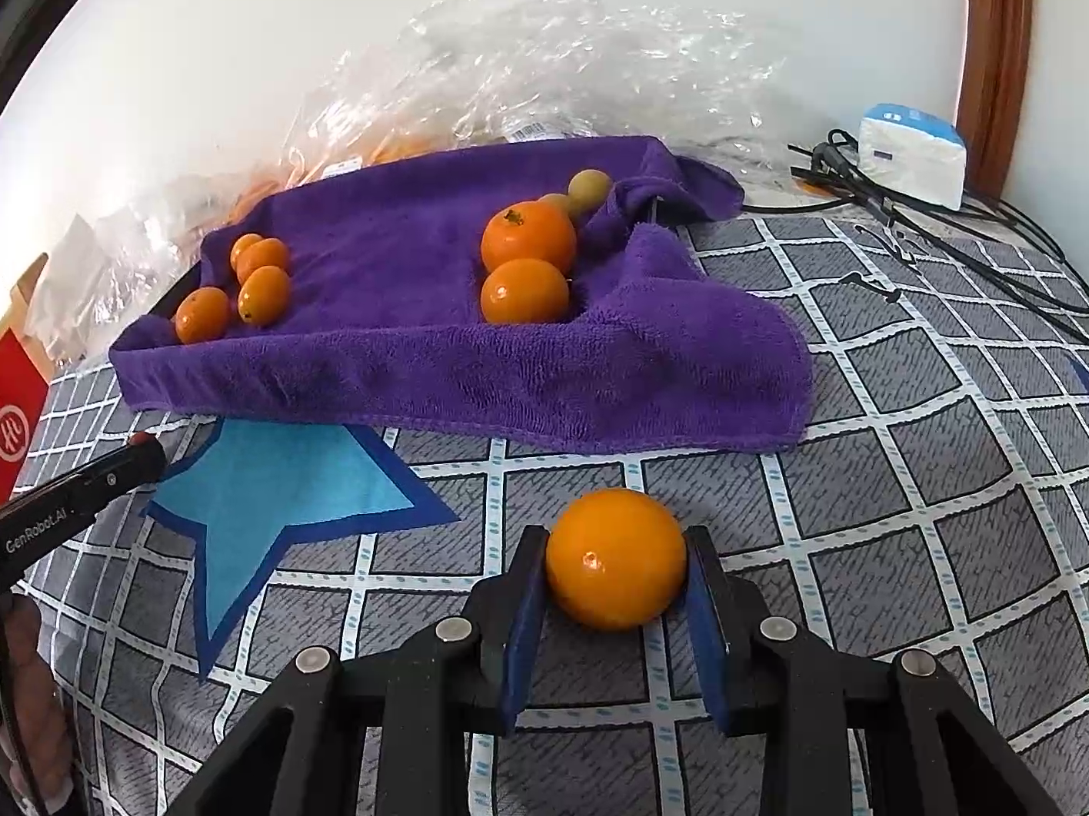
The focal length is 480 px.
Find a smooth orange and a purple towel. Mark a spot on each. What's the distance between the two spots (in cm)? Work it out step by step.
Smooth orange: pixel (616, 553), depth ≈ 9.8 cm
Purple towel: pixel (664, 359), depth ≈ 13.1 cm
Offset across the image ≈ 4.7 cm
Depth offset = 13.1 - 9.8 = 3.3 cm
Straight-line distance = sqrt(offset across the image^2 + depth offset^2) = sqrt(4.7^2 + 3.3^2) = 5.7 cm
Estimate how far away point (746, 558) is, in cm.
12.0
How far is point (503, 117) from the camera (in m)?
0.296
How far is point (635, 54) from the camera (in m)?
0.288
